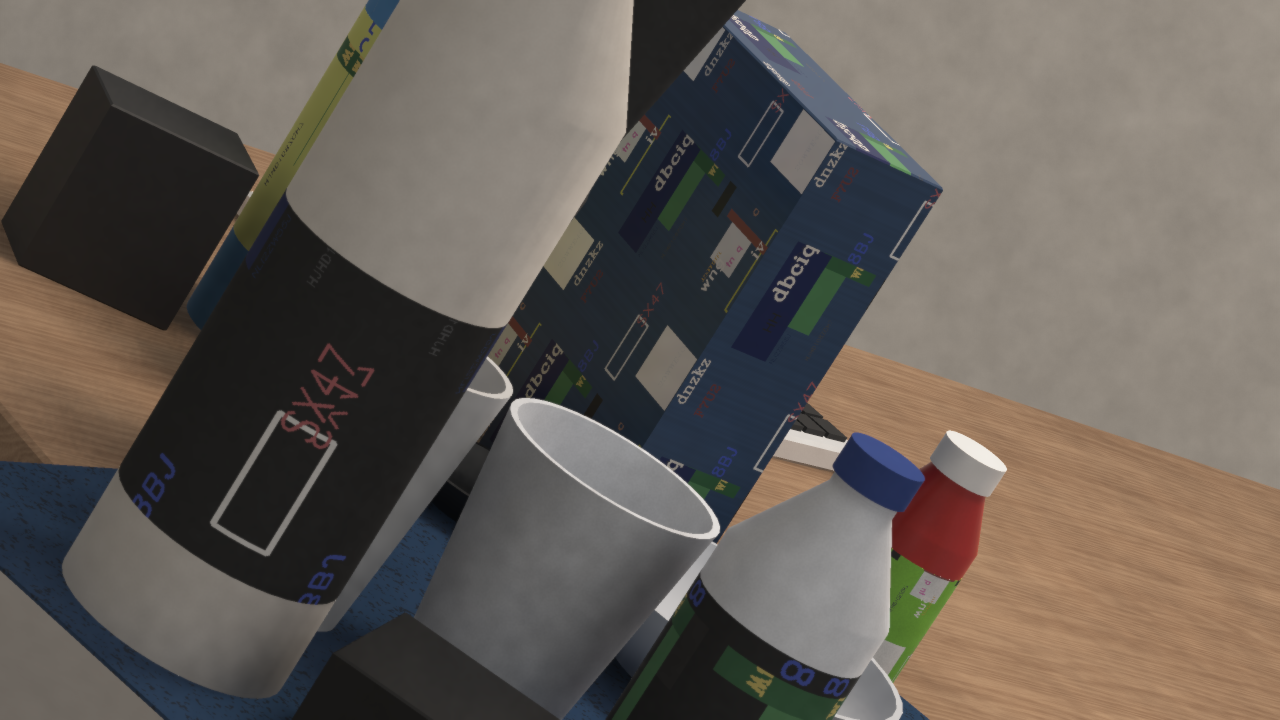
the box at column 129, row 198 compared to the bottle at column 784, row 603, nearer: the bottle
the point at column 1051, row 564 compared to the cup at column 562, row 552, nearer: the cup at column 562, row 552
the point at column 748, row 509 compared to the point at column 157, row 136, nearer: the point at column 157, row 136
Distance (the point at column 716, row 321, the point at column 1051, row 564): 1.8 feet
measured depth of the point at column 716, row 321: 6.2 feet
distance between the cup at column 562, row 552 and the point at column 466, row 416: 0.2 feet
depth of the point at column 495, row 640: 5.4 feet
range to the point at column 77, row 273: 6.2 feet
